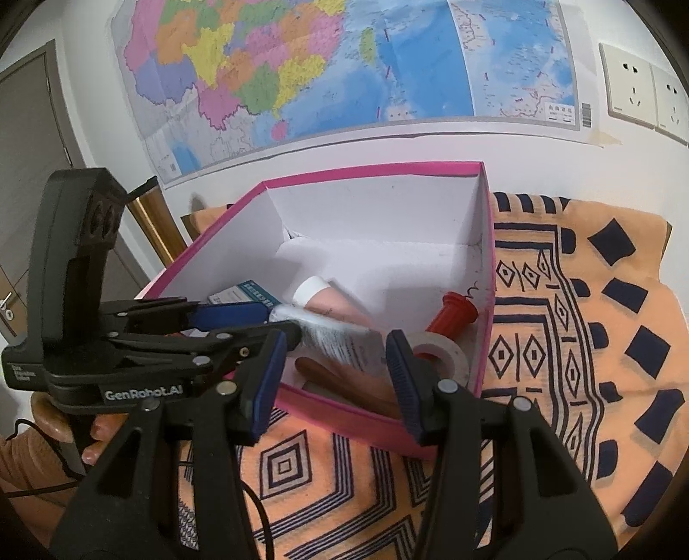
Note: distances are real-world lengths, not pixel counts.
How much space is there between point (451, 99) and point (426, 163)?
90 millimetres

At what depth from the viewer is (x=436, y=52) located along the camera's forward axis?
0.648ft

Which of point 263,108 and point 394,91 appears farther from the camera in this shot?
point 263,108

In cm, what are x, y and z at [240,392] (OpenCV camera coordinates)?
(-3.0, 3.9, 7.5)

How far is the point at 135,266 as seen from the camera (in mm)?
1179

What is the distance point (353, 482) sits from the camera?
14.6 centimetres

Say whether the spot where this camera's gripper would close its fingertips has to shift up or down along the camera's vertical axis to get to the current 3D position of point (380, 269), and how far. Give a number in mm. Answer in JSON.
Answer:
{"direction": "up", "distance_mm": 38}

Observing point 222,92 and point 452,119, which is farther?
point 222,92

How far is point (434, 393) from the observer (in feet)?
0.24

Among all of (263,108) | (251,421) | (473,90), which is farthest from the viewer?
(263,108)

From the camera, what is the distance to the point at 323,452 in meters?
0.17

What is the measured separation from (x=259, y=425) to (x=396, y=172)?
0.27m

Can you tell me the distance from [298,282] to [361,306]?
96 mm

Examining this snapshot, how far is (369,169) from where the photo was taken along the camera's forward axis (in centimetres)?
27.8

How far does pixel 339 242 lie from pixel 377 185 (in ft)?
0.35

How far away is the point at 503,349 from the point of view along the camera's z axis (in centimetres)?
18.8

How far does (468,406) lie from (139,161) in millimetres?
954

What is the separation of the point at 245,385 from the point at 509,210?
29.7cm

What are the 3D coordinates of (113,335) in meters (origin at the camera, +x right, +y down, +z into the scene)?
(-0.113, 0.033, 0.098)

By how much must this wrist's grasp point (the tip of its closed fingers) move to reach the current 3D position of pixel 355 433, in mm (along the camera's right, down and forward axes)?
(12, 65, 14)

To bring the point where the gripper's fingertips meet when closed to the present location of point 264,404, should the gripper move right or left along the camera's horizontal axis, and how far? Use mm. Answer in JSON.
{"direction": "left", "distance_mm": 24}

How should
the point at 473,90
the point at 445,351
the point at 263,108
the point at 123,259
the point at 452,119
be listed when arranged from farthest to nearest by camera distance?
the point at 123,259
the point at 263,108
the point at 452,119
the point at 473,90
the point at 445,351

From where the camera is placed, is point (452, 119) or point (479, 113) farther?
point (452, 119)

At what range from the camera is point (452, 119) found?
0.801 ft

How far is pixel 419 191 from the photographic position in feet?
0.88

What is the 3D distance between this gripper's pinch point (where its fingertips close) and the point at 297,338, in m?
0.03

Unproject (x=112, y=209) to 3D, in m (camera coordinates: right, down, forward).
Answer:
(-0.133, -0.037, 0.115)
